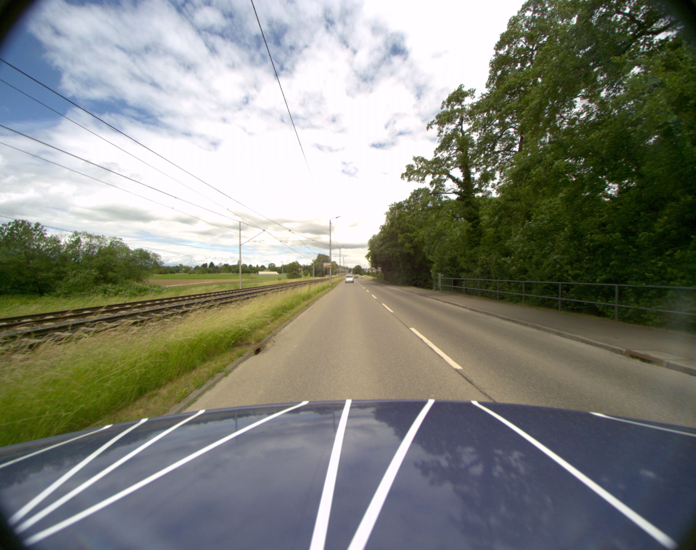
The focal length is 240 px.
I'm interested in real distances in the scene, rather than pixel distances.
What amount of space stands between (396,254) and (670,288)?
25.5 metres

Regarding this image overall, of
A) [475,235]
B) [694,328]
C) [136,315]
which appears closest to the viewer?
[694,328]

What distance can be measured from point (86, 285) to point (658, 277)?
48.4 metres

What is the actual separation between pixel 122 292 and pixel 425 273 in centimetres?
4019

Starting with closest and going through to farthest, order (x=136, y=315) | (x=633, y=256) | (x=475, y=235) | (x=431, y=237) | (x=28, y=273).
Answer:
(x=633, y=256) → (x=136, y=315) → (x=431, y=237) → (x=475, y=235) → (x=28, y=273)

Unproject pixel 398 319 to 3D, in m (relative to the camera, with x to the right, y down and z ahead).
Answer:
(1.82, 1.55, 9.06)

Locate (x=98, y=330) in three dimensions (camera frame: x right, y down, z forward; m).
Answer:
(-8.17, 1.72, 7.97)

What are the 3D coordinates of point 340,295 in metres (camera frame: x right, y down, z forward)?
(-0.67, 1.42, 19.36)

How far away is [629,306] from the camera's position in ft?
23.5

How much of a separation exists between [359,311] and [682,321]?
30.3 feet

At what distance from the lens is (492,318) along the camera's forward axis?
9.35 meters

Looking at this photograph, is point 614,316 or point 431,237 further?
point 431,237

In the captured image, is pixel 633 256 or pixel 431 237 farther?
pixel 431 237

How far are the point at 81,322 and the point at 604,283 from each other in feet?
59.6

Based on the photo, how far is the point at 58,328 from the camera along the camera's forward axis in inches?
316

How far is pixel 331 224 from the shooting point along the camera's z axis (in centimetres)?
3100

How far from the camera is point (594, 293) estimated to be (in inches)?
362

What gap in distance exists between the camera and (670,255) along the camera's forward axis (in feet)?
21.5

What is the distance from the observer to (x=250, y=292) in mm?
23388

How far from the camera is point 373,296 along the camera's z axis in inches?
741

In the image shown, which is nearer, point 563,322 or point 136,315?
point 563,322

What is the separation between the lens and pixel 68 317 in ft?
32.6

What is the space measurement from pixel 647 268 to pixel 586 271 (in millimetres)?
2614
